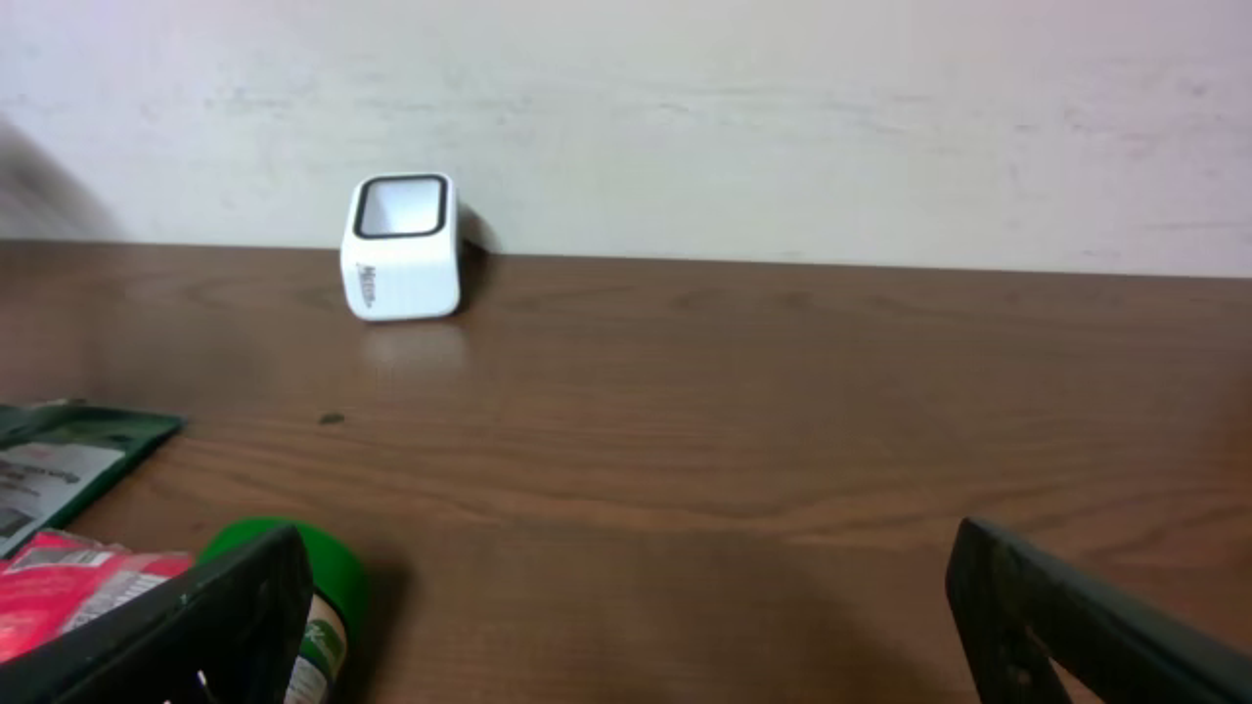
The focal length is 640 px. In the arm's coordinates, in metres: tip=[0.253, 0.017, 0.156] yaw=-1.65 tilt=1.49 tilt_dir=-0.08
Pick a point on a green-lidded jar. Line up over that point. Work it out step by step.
Green-lidded jar: at (341, 585)
Where the gripper would land: below the picture
Error right in the picture ≈ -0.109 m
Error up in the picture ≈ 0.097 m
Picture right, in the arm's axes = (cos(yaw), sin(yaw)) = (cos(-1.65), sin(-1.65)) = (-0.079, -0.997)
Picture up, in the arm's axes = (-sin(yaw), cos(yaw)) = (0.997, -0.079)
Move = error right × picture right + error up × picture up = -0.109 × (-0.079, -0.997) + 0.097 × (0.997, -0.079) = (0.105, 0.101) m
New position = tip + move = (0.253, 0.017) + (0.105, 0.101) = (0.358, 0.118) m
Distance to move = √(0.105² + 0.101²) = 0.146 m
Lined up already (within 0.02 m)? 0.146 ≥ 0.02, so no
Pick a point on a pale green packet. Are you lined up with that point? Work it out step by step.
Pale green packet: at (71, 442)
Where the gripper would land: below the picture
Error right in the picture ≈ -0.324 m
Error up in the picture ≈ 0.224 m
Picture right, in the arm's axes = (cos(yaw), sin(yaw)) = (cos(-1.65), sin(-1.65)) = (-0.079, -0.997)
Picture up, in the arm's axes = (-sin(yaw), cos(yaw)) = (0.997, -0.079)
Move = error right × picture right + error up × picture up = -0.324 × (-0.079, -0.997) + 0.224 × (0.997, -0.079) = (0.249, 0.305) m
New position = tip + move = (0.253, 0.017) + (0.249, 0.305) = (0.502, 0.322) m
Distance to move = √(0.249² + 0.305²) = 0.394 m
Lined up (within 0.02 m)? 0.394 ≥ 0.02, so no
